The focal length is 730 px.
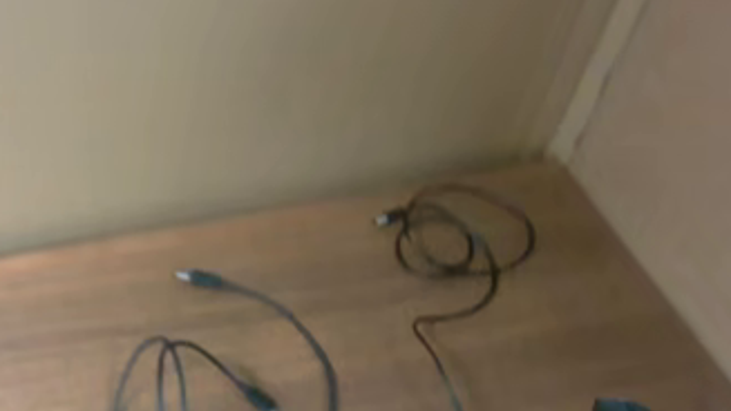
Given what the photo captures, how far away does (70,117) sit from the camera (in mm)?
586

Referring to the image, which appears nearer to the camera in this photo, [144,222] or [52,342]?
[52,342]

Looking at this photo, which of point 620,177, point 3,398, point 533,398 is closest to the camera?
point 3,398

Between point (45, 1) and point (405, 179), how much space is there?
1.388ft

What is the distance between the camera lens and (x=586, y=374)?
666 millimetres

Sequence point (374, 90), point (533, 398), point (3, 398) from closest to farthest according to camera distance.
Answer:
point (3, 398) < point (533, 398) < point (374, 90)

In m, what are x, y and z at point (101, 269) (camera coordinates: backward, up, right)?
(-0.657, -0.060, -0.248)

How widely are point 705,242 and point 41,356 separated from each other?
58.4cm

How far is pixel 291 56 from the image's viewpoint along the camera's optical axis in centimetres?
63.2

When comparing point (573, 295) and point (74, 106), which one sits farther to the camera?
point (573, 295)

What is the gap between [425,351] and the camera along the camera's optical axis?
0.66 meters

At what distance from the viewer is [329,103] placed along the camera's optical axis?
2.264 ft

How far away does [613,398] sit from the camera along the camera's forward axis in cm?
65.6

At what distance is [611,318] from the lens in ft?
2.33

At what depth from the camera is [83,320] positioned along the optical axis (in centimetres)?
61.8

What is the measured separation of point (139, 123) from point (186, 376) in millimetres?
223

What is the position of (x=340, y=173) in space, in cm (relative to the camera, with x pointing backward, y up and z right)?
(-76.9, 3.5, -2.8)

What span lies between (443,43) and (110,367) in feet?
1.37

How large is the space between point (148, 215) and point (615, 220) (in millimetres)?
474

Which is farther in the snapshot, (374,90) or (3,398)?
(374,90)

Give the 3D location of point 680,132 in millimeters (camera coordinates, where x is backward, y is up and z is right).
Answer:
(-684, 65, 273)

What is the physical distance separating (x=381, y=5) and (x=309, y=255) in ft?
0.80

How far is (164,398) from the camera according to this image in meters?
0.58
